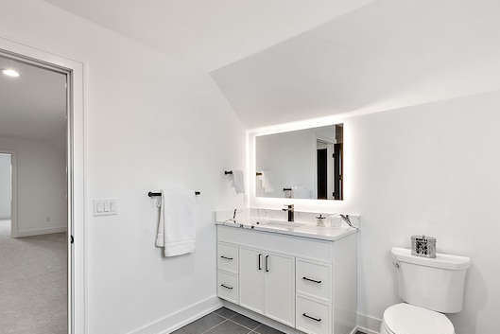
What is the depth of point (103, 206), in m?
1.839
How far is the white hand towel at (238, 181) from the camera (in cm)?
278.7
